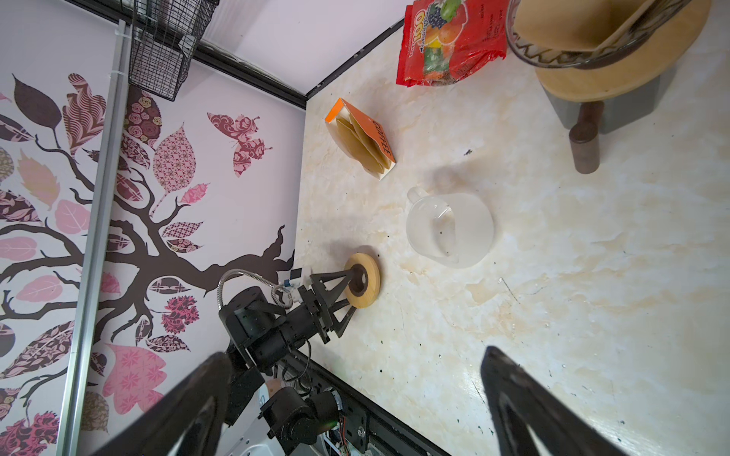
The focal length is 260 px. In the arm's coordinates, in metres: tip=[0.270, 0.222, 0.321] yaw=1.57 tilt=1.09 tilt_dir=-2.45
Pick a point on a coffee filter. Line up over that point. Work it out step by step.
Coffee filter: pixel (561, 24)
Spot straight below the gripper: (565, 315)
Error right in the image ≈ 0.069 m
Error up in the image ≈ 0.216 m
Image right, in the arm's axes = (cos(yaw), sin(yaw)) = (cos(1.57), sin(1.57)) = (0.001, 1.000)
Image up, in the arm's axes = (-sin(yaw), cos(yaw)) = (-1.000, 0.001)
Move = error right × image right + error up × image up = 0.069 × (0.001, 1.000) + 0.216 × (-1.000, 0.001) = (-0.216, 0.069) m
New position = tip + move = (0.270, 0.222) + (-0.216, 0.069) = (0.054, 0.291) m
Distance to move = √((-0.216)² + 0.069²) = 0.227 m
Lined up to begin with (within 0.02 m)? 0.227 ≥ 0.02, so no
